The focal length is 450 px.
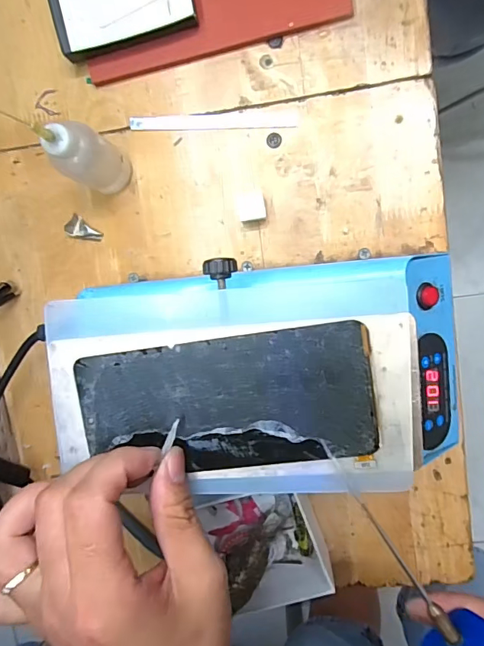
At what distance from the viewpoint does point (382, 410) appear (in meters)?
0.220

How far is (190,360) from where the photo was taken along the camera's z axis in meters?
0.227

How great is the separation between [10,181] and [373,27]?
298 millimetres

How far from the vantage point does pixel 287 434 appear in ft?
0.735

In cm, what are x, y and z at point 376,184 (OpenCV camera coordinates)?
(9.9, -10.3, 33.1)

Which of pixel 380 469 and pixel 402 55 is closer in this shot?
pixel 380 469

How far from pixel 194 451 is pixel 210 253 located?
6.73 inches

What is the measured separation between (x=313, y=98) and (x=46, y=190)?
0.723 ft

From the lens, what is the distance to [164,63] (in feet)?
1.090

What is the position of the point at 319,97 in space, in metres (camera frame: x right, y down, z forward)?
(0.057, -0.166, 0.328)

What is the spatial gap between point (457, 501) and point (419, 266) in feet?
0.657

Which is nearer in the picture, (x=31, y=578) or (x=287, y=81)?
(x=31, y=578)

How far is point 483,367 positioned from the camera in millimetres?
1001

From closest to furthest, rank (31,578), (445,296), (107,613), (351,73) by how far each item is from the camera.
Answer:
(107,613)
(31,578)
(445,296)
(351,73)

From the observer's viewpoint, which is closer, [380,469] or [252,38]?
[380,469]

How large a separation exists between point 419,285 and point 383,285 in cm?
2.9

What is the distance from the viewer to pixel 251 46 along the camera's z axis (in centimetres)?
32.9

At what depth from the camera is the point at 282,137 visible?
0.335 meters

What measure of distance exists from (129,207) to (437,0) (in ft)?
1.277

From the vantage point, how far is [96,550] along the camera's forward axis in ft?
0.596

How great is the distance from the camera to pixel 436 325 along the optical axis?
28.7cm

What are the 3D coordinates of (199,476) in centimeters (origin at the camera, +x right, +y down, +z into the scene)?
(-2.2, 8.1, 23.5)

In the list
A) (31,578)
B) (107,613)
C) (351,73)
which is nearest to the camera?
(107,613)
